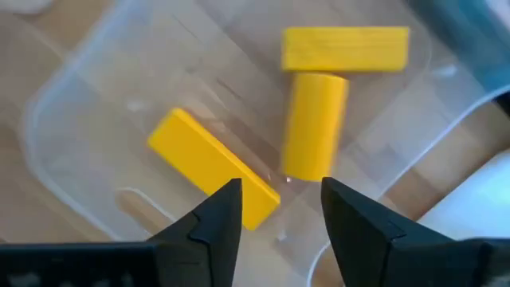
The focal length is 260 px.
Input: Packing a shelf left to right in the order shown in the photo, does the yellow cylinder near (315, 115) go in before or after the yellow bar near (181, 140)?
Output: After
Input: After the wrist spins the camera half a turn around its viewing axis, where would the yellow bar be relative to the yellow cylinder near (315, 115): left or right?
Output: Right
